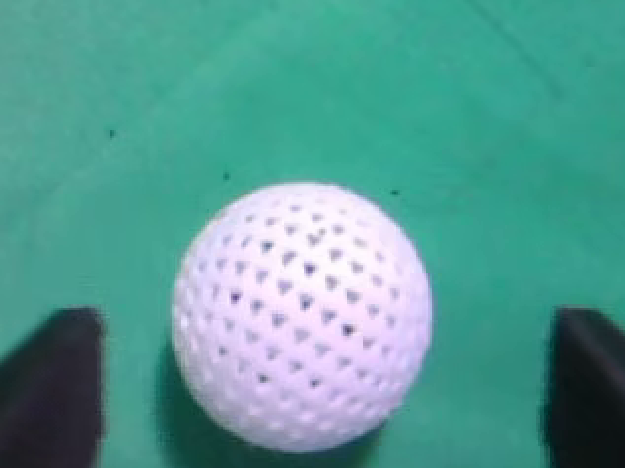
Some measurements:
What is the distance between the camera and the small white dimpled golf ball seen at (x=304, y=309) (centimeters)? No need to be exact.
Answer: 13 centimetres
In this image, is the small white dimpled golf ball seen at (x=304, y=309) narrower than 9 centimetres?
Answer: Yes
